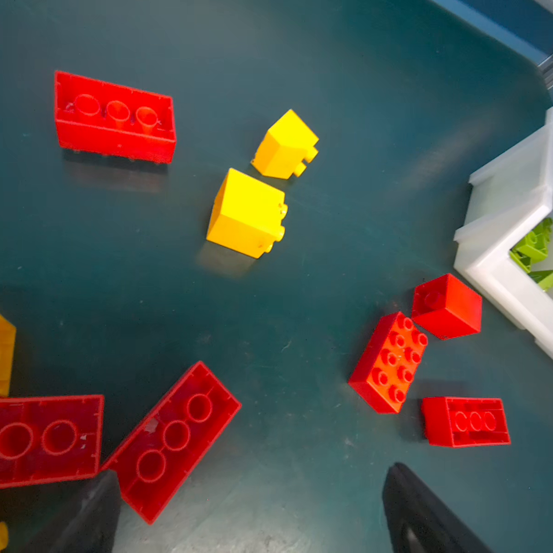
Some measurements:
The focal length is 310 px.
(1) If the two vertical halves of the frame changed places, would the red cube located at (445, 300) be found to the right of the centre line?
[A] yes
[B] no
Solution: [B] no
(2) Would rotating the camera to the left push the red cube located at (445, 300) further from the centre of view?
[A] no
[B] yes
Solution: [B] yes
